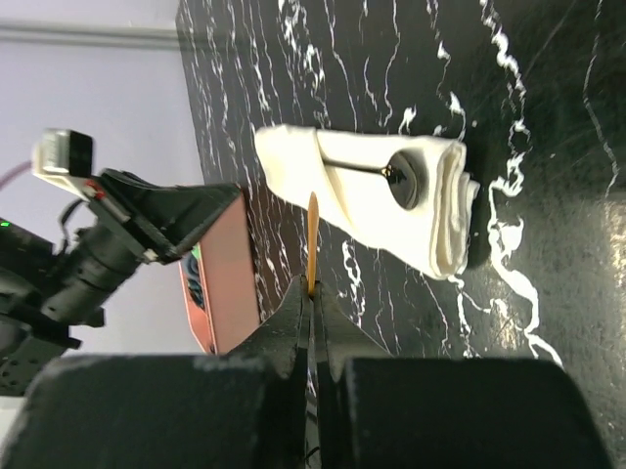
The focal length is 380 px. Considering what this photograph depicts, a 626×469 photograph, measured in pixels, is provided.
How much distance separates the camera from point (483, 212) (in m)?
0.227

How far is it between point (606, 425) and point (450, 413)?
0.717ft

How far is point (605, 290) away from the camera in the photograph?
177 millimetres

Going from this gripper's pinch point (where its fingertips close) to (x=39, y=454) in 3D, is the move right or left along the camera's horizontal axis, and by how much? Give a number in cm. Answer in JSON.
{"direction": "left", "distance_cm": 2.0}

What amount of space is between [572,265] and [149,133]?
2.766 feet

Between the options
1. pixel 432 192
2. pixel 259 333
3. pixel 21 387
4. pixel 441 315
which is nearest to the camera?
pixel 259 333

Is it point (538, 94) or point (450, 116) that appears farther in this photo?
point (450, 116)

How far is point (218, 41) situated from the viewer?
59.1cm

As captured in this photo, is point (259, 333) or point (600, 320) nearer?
point (259, 333)

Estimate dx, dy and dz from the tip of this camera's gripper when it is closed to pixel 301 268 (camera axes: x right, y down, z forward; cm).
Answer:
(-1.7, 1.7, 32.1)

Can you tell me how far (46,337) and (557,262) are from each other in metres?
0.406

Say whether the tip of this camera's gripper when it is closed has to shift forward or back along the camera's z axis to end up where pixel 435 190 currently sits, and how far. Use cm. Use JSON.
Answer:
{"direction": "forward", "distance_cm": 7.1}

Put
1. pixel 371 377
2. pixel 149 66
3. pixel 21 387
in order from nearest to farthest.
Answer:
pixel 371 377 → pixel 21 387 → pixel 149 66

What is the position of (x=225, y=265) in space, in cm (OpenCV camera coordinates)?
(-14.2, 4.1, 59.7)

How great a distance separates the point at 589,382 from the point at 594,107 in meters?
0.133

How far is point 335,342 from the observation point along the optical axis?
85 mm

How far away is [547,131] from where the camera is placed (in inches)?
7.36

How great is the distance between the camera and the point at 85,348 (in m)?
0.771

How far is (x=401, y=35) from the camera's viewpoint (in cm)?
25.9

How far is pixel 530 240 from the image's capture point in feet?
0.671

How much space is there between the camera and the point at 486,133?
216 mm

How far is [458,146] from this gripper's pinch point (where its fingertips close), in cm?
12.8

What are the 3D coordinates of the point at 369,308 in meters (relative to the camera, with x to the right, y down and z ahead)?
(0.048, 0.064, 0.354)

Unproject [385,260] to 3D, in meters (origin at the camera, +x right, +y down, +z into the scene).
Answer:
(0.057, 0.018, 0.319)

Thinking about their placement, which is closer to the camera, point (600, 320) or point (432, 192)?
point (600, 320)

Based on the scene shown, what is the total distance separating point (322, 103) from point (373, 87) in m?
0.079

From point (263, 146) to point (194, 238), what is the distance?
0.119 meters
